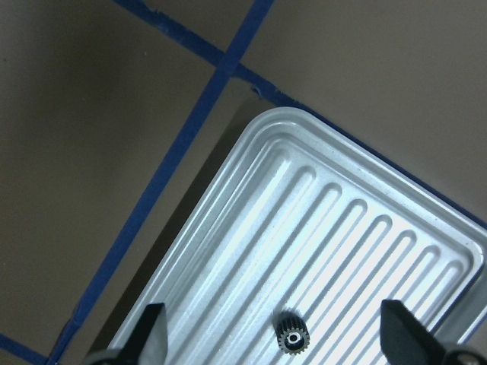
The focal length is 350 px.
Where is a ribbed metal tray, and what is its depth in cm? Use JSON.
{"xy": [305, 226], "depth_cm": 22.9}
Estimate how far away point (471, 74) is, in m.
0.22
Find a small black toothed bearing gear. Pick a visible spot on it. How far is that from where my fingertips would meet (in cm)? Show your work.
Where the fingertips would meet: pixel (271, 309), depth ≈ 16.0 cm
Small black toothed bearing gear: pixel (291, 331), depth ≈ 23.1 cm
Ahead = object depth - fingertip depth = 23.1 - 16.0 = 7.1 cm
Right of the fingertips ≈ 1.9 cm
Down from the fingertips ≈ 3.9 cm
Straight-line distance = √(ahead² + right² + down²) = √(7.1² + 1.9² + 3.9²) = 8.3 cm
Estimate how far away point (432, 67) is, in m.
0.21
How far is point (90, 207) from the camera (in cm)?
22.6
